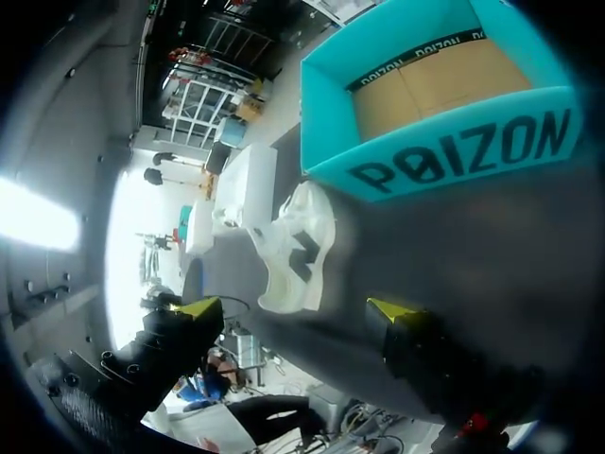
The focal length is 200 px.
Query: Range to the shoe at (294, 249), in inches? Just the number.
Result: 14.9
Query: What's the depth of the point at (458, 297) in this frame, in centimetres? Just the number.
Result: 19.5
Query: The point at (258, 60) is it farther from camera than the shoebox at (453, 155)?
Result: Yes
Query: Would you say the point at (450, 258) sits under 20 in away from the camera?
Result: Yes
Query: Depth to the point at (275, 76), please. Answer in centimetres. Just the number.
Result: 278.2
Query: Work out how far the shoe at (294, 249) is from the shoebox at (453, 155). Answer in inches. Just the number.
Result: 12.0
